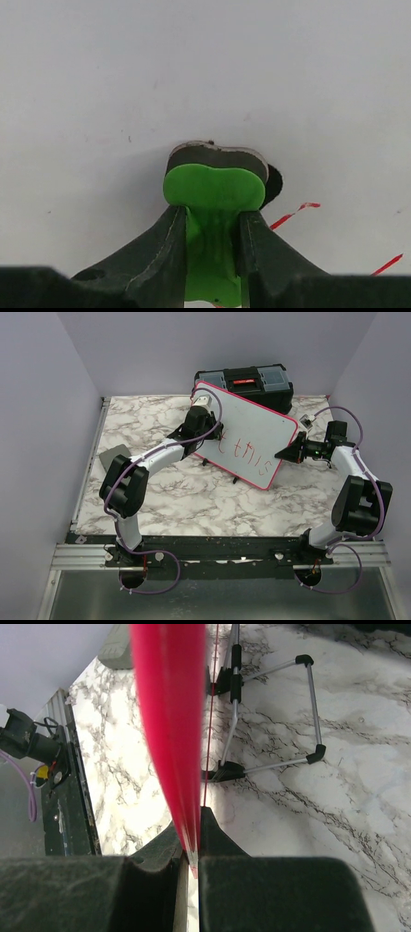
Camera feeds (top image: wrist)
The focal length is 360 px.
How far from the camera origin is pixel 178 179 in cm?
12.9

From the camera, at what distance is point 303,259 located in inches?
3.45

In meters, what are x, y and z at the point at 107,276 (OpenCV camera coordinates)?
(-0.021, 0.026, 0.076)

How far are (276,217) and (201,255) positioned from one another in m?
0.036

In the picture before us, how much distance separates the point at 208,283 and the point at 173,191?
0.142ft

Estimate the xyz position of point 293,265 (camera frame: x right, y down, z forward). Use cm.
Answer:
(2.0, 2.6, 8.3)

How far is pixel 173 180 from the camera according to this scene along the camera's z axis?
0.129 meters

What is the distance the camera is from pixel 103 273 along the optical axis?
78 mm

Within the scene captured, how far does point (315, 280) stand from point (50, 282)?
2.9 centimetres

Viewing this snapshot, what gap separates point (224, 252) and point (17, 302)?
10.9 centimetres

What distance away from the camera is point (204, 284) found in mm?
145

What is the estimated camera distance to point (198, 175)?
127mm

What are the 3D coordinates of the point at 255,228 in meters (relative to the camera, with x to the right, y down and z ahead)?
(0.016, 0.023, 0.114)

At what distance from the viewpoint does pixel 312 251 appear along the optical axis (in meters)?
0.159

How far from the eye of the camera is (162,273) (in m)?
0.086

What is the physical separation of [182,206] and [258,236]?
38 millimetres

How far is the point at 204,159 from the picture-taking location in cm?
12.7
